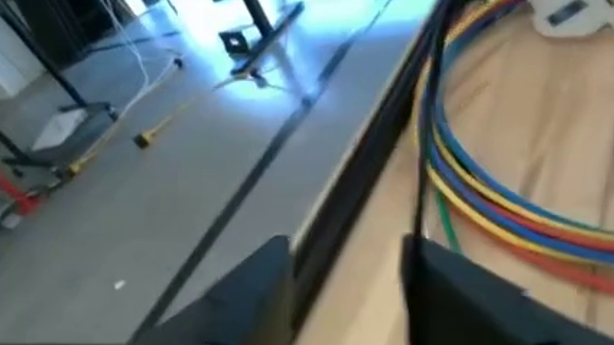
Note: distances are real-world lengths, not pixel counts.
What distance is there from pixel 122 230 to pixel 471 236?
1965mm

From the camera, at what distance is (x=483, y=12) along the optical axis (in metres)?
0.426

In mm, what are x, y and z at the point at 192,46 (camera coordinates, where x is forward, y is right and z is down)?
(3469, -856, -938)

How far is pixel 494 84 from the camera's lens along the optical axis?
0.375m

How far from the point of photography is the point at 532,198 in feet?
0.929

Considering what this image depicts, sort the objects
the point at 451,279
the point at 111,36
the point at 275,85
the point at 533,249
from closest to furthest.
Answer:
the point at 451,279 < the point at 533,249 < the point at 275,85 < the point at 111,36

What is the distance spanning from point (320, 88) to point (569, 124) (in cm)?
194.9

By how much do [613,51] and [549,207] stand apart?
6.10 inches

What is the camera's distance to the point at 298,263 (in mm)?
302

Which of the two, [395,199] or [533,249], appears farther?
[395,199]

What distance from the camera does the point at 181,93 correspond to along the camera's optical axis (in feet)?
9.479

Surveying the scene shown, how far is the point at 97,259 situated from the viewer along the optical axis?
6.317ft

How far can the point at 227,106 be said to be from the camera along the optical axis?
2.491 metres

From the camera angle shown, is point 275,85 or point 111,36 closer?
point 275,85

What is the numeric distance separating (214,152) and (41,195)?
3.942ft

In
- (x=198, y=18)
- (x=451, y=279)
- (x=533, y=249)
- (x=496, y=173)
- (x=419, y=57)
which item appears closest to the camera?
(x=451, y=279)

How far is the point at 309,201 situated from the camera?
5.411 feet

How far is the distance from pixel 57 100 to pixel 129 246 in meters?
2.037

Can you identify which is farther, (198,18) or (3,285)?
(198,18)

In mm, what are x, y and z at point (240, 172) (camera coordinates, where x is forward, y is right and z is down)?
(1960, -282, 0)

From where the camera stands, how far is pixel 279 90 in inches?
94.10

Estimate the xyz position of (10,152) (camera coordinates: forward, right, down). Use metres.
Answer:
(2.770, -1.807, -0.124)

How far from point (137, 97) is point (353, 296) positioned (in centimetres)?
312.1
